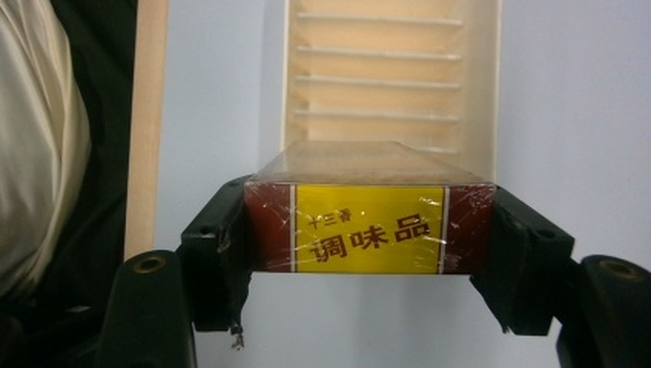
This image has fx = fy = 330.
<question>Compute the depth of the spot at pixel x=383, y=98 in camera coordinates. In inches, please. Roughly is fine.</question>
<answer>Approximately 11 inches.</answer>
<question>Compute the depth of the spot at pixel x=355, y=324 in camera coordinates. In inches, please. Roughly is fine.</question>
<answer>Approximately 12 inches.</answer>
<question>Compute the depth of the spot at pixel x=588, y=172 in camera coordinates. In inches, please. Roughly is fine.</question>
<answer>Approximately 12 inches.</answer>
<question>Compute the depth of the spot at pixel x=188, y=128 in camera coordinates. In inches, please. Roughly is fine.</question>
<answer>Approximately 12 inches.</answer>
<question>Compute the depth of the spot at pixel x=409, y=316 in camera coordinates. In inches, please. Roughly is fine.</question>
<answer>Approximately 12 inches.</answer>
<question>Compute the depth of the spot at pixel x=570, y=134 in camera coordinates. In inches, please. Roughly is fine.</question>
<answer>Approximately 12 inches.</answer>
